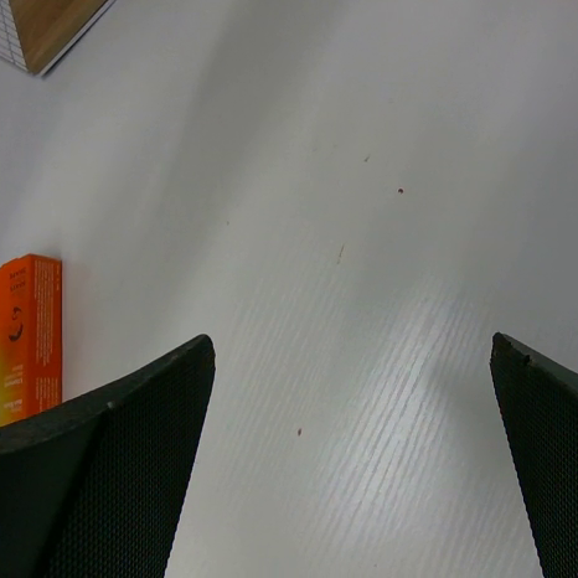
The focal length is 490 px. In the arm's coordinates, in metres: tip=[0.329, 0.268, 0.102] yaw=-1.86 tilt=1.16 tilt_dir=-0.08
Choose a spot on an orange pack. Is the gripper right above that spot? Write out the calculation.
Orange pack: at (13, 304)
Spot straight below the gripper: (435, 368)
Error right in the picture ≈ -0.308 m
Error up in the picture ≈ 0.054 m
Picture right, in the arm's axes = (cos(yaw), sin(yaw)) = (cos(-1.86), sin(-1.86)) = (-0.285, -0.958)
Picture up, in the arm's axes = (-sin(yaw), cos(yaw)) = (0.958, -0.285)
Move = error right × picture right + error up × picture up = -0.308 × (-0.285, -0.958) + 0.054 × (0.958, -0.285) = (0.140, 0.280) m
Goal = tip + move = (0.329, 0.268) + (0.140, 0.280) = (0.469, 0.548) m
Length of the move = √(0.140² + 0.280²) = 0.313 m
Lined up (within 0.02 m)? 0.313 ≥ 0.02, so no
